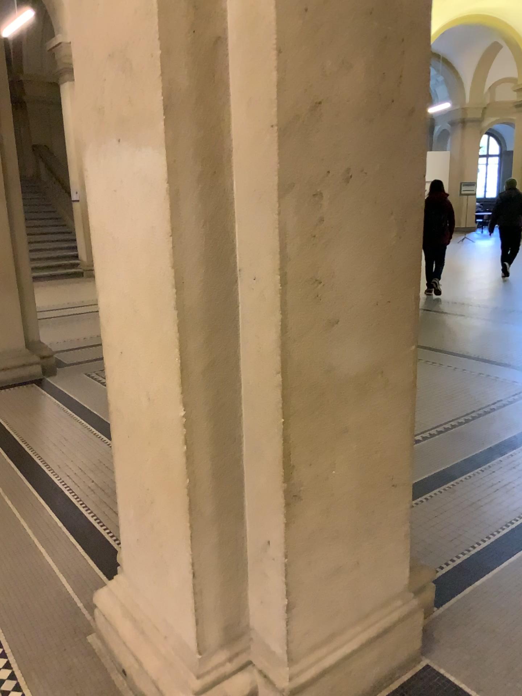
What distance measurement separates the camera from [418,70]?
1.53m

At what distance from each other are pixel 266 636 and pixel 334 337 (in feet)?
3.02

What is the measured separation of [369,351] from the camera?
5.33 feet

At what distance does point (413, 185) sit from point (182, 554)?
48.4 inches

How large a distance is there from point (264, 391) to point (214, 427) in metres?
0.19

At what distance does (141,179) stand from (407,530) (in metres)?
2.09

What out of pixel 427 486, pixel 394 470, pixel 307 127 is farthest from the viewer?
pixel 427 486

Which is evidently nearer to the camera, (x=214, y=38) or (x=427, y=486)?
(x=214, y=38)

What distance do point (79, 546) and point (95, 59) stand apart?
2095mm

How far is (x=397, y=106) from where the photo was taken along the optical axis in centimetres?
151

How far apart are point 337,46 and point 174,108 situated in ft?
1.34

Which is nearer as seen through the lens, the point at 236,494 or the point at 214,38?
the point at 214,38

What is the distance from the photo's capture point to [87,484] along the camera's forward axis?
10.7ft

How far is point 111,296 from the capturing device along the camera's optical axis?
1768 mm

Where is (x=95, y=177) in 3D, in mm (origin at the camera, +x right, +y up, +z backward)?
(-490, 487, -1716)

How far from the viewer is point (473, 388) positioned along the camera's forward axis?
4613 millimetres

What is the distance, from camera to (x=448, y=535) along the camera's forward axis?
2689 mm

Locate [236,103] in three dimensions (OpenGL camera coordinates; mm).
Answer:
(-57, 575, -1400)

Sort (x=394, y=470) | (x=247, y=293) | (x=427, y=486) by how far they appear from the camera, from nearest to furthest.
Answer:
(x=247, y=293)
(x=394, y=470)
(x=427, y=486)

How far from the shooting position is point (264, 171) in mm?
1344

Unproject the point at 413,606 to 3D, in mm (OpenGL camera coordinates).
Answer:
(525, -910, -1973)

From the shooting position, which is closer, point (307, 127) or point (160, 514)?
point (307, 127)

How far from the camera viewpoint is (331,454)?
1.58 m
